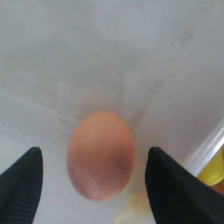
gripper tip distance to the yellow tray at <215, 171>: 0.065 m
